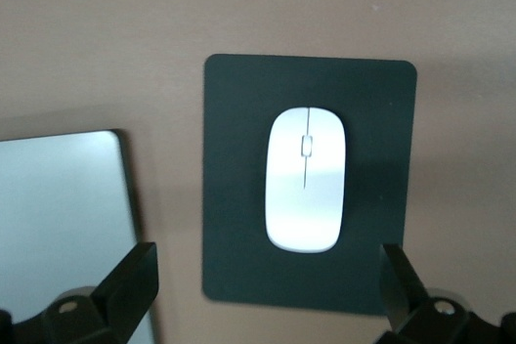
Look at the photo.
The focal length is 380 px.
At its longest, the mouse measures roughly 4 in.
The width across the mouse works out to 2 in.
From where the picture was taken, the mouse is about 11 in away.
